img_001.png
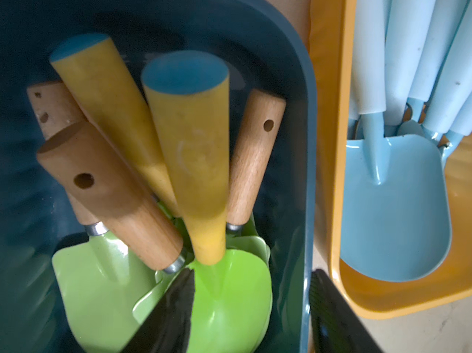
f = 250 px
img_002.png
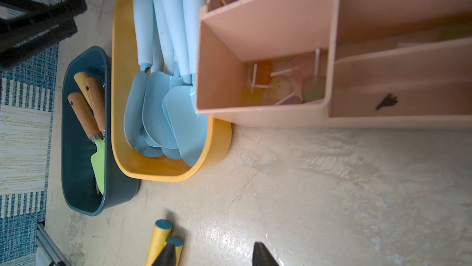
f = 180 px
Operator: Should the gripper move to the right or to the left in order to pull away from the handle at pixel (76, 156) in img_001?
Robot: right
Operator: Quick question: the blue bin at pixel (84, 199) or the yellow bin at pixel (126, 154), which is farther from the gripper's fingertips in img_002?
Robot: blue bin
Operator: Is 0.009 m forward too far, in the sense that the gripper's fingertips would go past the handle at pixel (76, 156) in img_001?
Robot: no
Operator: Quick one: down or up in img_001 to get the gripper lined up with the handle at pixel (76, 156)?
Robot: up
